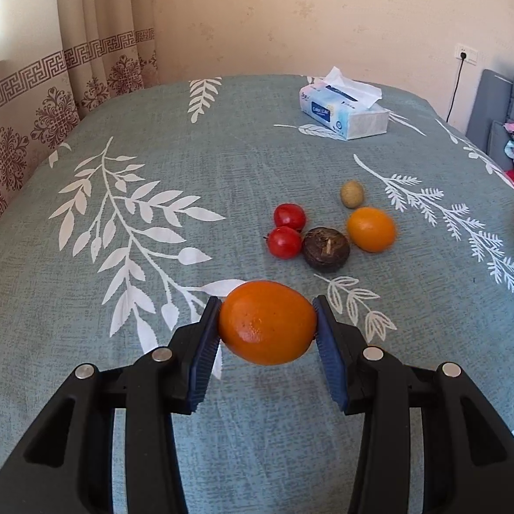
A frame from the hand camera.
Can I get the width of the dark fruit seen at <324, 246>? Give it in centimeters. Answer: About 4 centimetres.
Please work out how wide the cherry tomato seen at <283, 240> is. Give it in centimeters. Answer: About 3 centimetres.
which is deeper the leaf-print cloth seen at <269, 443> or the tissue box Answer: The tissue box.
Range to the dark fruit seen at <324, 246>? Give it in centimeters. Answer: About 20 centimetres.
